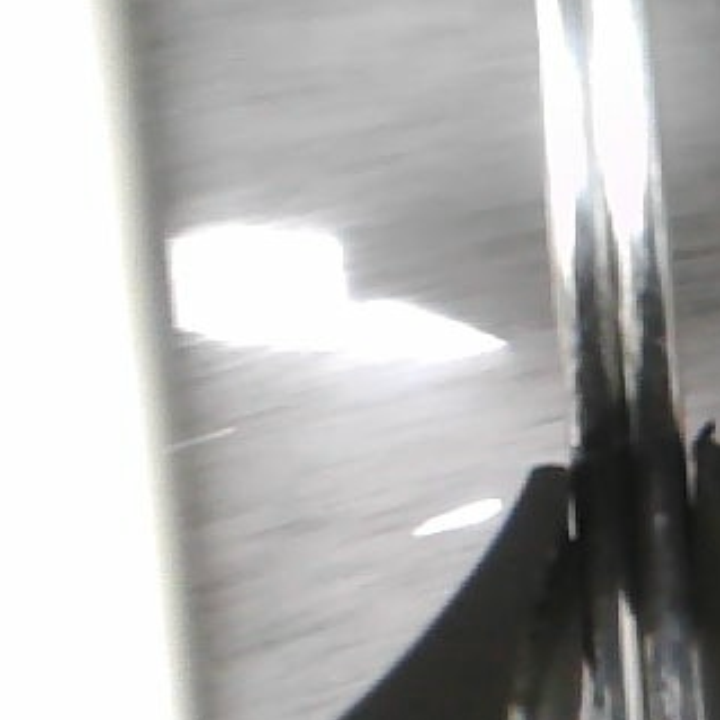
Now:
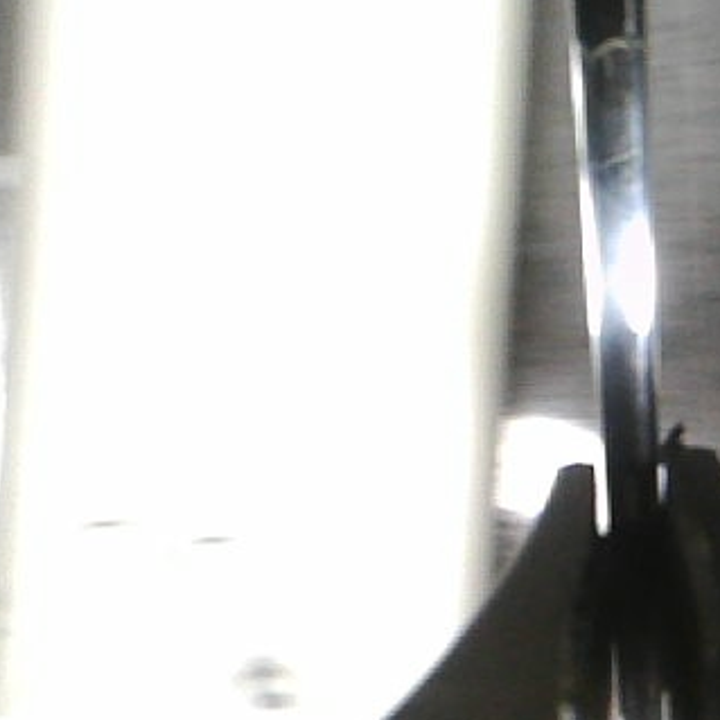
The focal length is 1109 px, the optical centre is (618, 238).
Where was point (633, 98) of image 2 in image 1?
moved
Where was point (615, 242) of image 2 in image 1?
moved
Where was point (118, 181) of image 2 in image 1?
out of view
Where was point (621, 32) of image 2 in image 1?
moved
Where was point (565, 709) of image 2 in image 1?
on the gripper
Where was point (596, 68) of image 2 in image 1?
moved
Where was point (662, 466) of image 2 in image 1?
on the gripper
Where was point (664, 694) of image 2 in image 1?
on the gripper
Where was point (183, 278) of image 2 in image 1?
out of view
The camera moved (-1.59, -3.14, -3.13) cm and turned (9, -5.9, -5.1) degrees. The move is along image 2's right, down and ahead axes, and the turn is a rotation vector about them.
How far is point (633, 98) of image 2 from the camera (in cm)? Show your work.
Match in image 1: it moved, so can't triangulate
Depth: about 8.9 cm
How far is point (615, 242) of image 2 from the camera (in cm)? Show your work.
Match in image 1: it moved, so can't triangulate
Depth: about 9.5 cm
